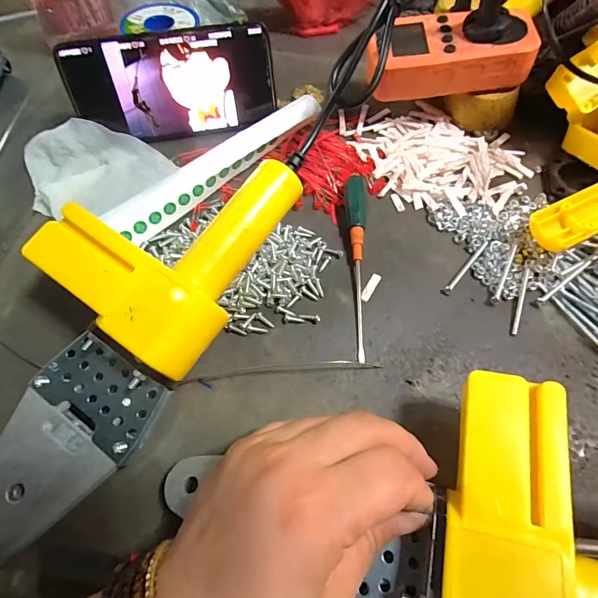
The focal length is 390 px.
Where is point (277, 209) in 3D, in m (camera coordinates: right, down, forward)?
(-0.014, -0.057, 0.245)

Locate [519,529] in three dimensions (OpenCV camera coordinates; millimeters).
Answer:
(90, 94, 158)

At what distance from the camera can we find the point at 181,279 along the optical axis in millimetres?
210

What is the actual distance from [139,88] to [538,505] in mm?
383

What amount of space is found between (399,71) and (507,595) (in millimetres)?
340

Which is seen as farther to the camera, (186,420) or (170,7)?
(170,7)

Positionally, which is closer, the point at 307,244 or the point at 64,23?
the point at 307,244

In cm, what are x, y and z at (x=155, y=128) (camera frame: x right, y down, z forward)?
(-12.6, -15.0, 33.8)

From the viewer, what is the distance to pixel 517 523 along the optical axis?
159 millimetres

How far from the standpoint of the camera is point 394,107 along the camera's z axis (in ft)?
1.22

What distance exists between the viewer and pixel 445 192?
311 millimetres

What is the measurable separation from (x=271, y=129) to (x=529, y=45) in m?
0.21

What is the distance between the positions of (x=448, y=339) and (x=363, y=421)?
0.383ft

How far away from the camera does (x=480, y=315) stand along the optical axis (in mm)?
265

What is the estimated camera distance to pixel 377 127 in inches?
13.99

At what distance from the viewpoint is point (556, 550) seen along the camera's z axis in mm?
151

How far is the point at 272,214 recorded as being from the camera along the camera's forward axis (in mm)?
243

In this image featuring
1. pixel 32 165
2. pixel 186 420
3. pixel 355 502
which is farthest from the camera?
pixel 32 165

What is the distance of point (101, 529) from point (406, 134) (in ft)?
1.20

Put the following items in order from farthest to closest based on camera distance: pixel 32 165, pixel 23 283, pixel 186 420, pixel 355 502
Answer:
pixel 32 165 > pixel 23 283 > pixel 186 420 > pixel 355 502

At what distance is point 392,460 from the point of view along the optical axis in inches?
5.90

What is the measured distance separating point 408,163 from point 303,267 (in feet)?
0.45
